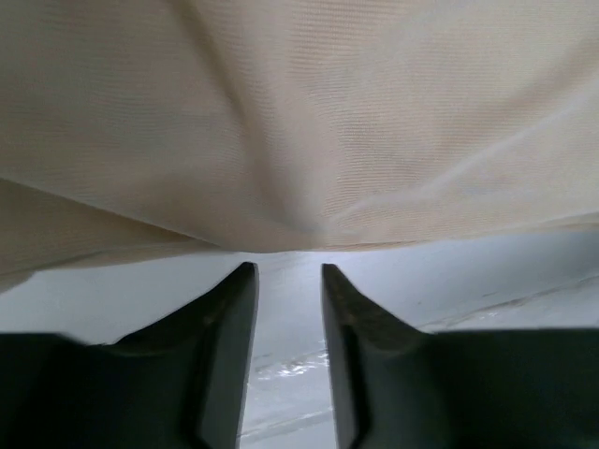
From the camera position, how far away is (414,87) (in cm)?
11.9

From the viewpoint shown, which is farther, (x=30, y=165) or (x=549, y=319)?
(x=549, y=319)

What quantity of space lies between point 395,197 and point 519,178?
69 mm

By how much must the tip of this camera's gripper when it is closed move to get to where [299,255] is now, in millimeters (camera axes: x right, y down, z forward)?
(5, -5, 16)

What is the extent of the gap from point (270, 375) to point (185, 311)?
156 mm

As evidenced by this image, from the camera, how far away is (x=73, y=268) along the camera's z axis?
0.446 ft

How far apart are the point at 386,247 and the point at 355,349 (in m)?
0.114

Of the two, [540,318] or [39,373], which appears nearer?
[39,373]

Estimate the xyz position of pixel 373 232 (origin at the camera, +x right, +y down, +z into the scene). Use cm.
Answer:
(3.3, 0.1, 16.6)

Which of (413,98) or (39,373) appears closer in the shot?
(39,373)

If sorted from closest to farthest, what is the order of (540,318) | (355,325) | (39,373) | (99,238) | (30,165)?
(39,373), (355,325), (30,165), (99,238), (540,318)

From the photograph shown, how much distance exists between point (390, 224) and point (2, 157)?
14.1cm

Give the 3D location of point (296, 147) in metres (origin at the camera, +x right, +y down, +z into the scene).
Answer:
(-0.002, -0.027, 0.122)

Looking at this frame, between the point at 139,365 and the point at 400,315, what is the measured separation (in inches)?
8.02

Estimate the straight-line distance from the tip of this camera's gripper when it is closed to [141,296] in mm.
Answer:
63

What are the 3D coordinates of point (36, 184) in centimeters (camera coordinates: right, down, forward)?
(-8.0, -1.4, 10.9)

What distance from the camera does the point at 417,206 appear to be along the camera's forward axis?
0.165 metres

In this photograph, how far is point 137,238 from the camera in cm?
13.6

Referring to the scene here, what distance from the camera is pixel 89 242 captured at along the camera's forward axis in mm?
130

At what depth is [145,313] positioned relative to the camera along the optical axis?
0.532ft

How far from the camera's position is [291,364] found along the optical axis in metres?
0.231

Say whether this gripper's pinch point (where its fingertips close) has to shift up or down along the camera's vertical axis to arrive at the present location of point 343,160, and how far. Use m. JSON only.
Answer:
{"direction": "up", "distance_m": 0.041}

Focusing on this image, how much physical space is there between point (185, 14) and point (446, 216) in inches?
5.54

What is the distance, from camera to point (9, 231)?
12.0cm

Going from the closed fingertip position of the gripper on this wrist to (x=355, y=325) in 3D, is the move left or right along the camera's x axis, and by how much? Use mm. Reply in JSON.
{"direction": "right", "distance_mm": 18}

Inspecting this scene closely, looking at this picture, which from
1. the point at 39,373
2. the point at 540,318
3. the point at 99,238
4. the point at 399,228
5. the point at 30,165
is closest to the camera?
the point at 39,373

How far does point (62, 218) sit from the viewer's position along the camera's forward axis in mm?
124
